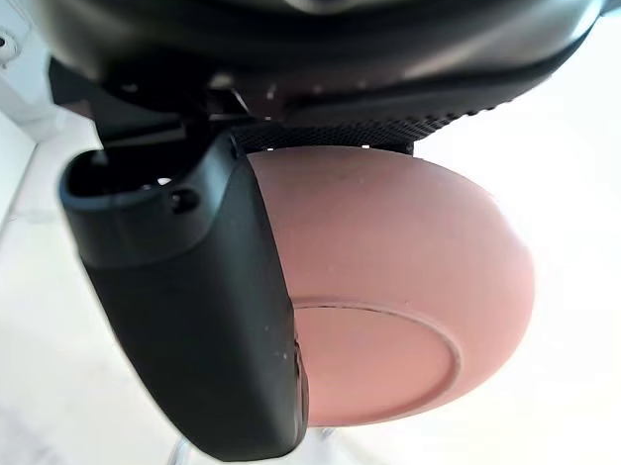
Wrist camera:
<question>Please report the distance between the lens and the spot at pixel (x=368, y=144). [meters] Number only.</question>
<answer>0.092</answer>
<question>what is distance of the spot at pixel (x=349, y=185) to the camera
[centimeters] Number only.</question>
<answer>8.7</answer>
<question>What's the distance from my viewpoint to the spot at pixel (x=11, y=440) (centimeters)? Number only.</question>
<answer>52.3</answer>
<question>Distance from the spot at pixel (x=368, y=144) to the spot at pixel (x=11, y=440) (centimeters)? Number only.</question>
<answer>82.1</answer>
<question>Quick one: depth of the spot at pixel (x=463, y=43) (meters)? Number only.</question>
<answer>0.043</answer>
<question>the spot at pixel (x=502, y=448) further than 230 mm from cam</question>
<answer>yes</answer>
